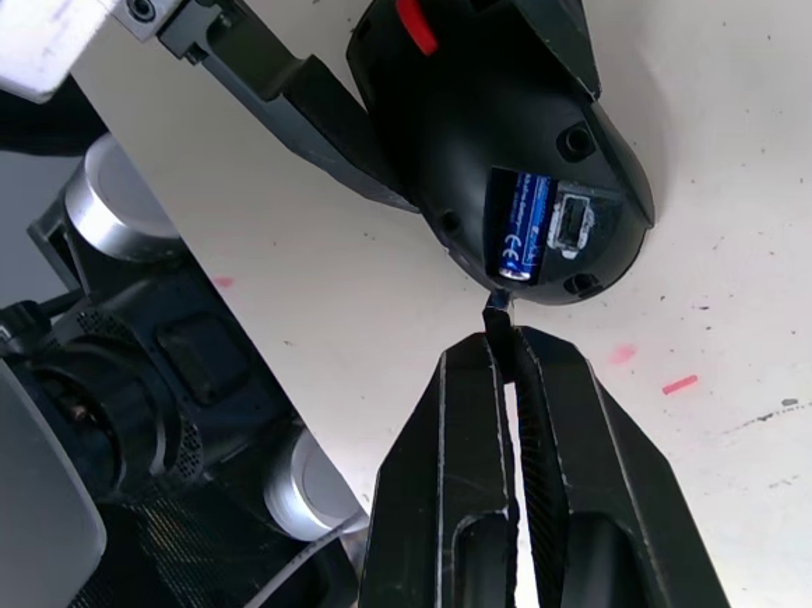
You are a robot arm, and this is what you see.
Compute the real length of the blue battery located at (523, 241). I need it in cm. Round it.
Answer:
I'd put the blue battery located at (523, 241) at 3 centimetres.
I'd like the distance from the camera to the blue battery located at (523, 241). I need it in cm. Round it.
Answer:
It's 16 centimetres away.
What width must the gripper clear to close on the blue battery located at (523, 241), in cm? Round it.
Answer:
I'd estimate 1 centimetre.
